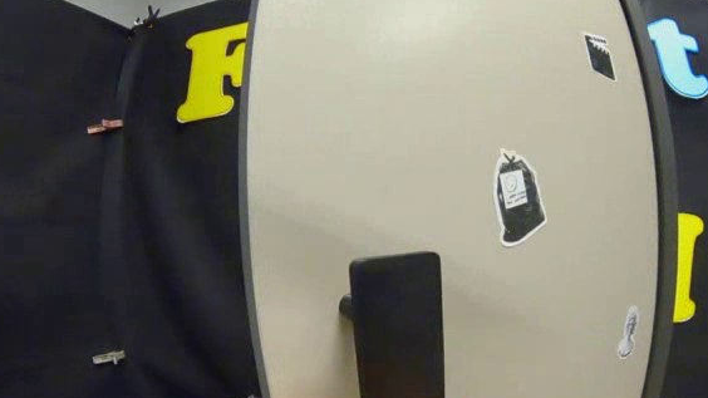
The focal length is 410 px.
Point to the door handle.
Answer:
[396, 376]

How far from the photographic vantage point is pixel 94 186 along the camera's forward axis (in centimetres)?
97.9

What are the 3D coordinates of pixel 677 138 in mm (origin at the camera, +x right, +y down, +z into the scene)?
(742, -190, 741)

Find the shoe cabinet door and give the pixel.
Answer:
(456, 99)

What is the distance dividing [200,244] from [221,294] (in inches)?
5.84

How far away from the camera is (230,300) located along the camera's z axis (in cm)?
92.5

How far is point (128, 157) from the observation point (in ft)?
3.356

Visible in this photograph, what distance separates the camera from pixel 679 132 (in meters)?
0.740

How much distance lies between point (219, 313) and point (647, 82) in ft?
3.197

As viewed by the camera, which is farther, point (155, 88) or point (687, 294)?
point (155, 88)

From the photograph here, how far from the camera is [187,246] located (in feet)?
3.154

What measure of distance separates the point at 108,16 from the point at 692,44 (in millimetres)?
1690

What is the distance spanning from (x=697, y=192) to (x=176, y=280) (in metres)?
1.295

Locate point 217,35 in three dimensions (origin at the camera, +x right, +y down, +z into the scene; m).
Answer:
(-0.388, -0.520, 1.018)

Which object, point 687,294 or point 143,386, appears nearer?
point 687,294

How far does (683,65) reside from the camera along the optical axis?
734 mm

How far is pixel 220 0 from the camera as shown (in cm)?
103.5

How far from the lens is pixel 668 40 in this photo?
0.748 meters

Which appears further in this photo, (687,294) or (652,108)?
(687,294)
